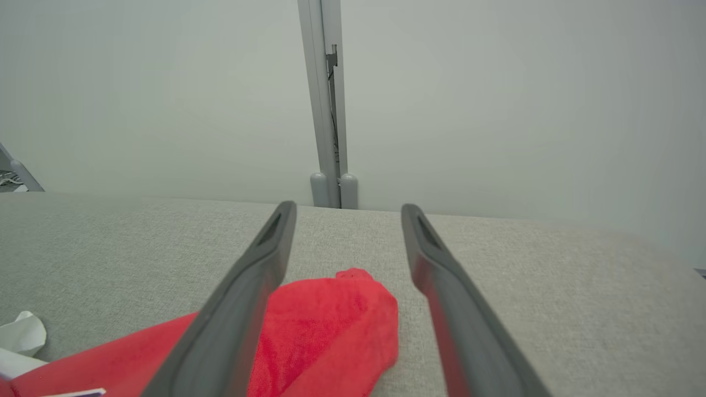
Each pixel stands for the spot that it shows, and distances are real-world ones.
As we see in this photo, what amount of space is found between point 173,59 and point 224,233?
0.411 metres

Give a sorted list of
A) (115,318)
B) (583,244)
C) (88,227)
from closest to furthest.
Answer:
(115,318), (583,244), (88,227)

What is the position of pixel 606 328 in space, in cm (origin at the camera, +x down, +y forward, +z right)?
(10.2, 19.5, 19.6)

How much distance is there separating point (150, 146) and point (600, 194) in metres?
0.992

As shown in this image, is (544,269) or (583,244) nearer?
(544,269)

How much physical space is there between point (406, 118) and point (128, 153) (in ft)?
2.228

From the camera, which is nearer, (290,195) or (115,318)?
(115,318)

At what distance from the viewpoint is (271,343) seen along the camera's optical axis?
0.172 meters

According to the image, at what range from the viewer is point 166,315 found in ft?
0.697

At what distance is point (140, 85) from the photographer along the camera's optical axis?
54.0 cm

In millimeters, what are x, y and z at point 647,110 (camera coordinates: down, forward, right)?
(-141, 413, 486)

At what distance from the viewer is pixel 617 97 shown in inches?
16.24

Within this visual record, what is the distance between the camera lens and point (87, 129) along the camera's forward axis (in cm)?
63.3

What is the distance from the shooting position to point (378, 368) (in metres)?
0.158

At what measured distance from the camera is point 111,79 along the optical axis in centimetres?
54.2

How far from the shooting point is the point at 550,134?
1.533ft

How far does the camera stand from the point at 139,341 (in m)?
0.165

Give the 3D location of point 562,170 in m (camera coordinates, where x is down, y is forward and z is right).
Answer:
(-0.048, 0.504, 0.405)

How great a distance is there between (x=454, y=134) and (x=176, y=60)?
54.1 cm

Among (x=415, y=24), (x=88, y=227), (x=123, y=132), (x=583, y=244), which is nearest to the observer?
(x=583, y=244)

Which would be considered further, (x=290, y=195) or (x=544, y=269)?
(x=290, y=195)

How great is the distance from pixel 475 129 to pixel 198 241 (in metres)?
0.470

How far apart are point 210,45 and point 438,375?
578mm
